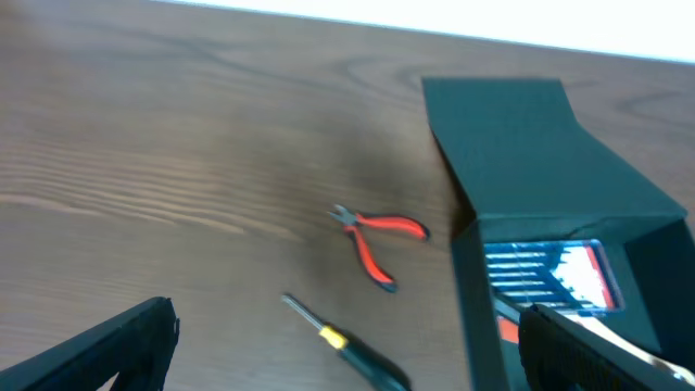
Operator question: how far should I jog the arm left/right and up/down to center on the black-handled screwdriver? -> Right: 2.2 centimetres, down: 19.9 centimetres.
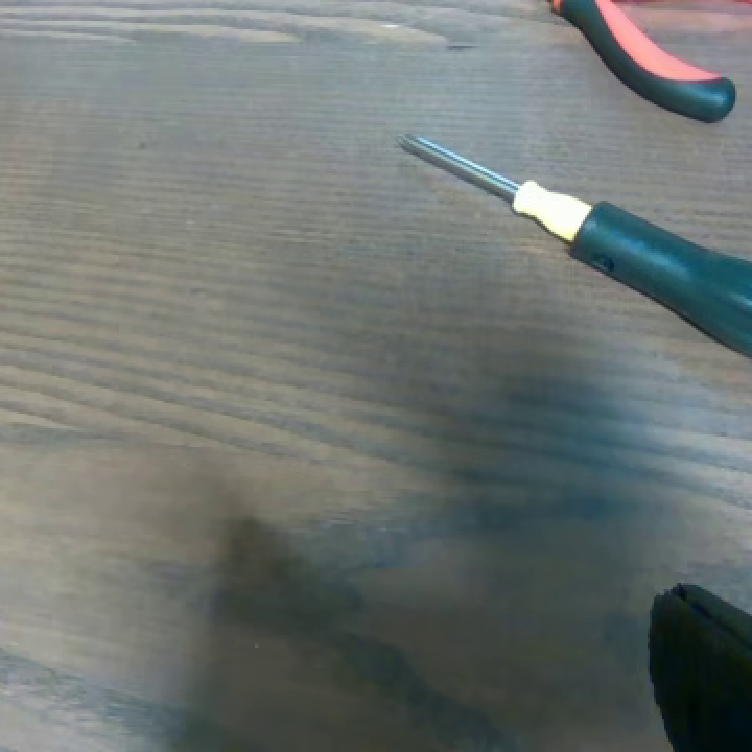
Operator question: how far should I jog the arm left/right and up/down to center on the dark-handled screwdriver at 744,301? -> Right: 11.3 centimetres, up: 1.1 centimetres.
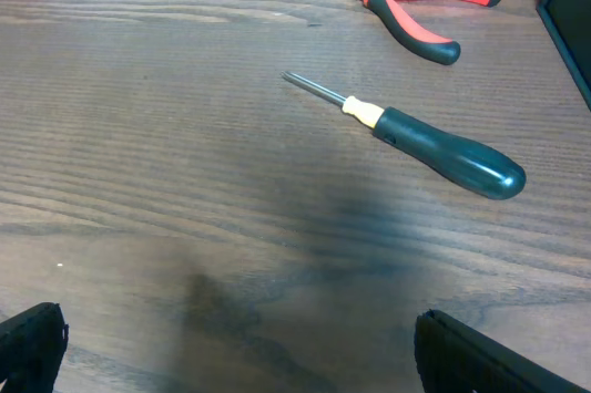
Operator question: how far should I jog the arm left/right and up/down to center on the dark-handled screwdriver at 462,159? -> Right: 11.2 centimetres, up: 1.1 centimetres.
